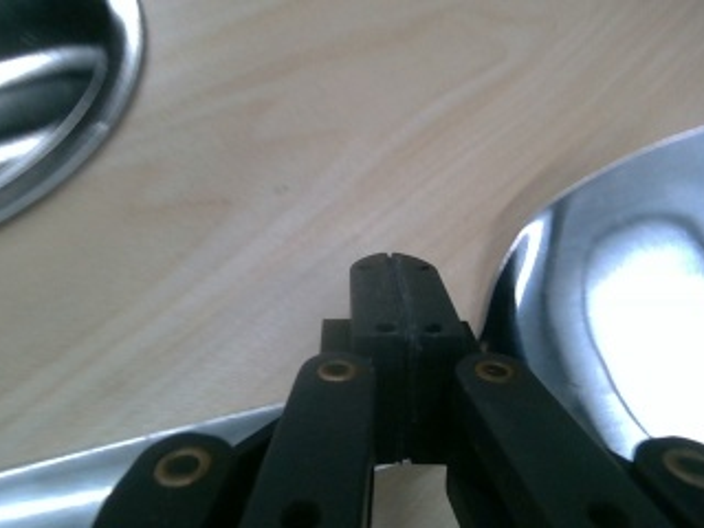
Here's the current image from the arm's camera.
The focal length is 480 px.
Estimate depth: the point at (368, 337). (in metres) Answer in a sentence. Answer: The point at (368, 337) is at a depth of 0.078 metres.
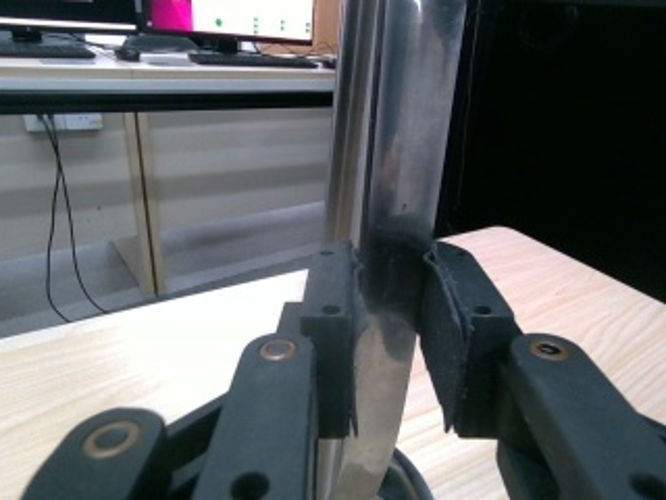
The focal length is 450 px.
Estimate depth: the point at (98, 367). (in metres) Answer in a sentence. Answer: The point at (98, 367) is at a depth of 0.359 metres.
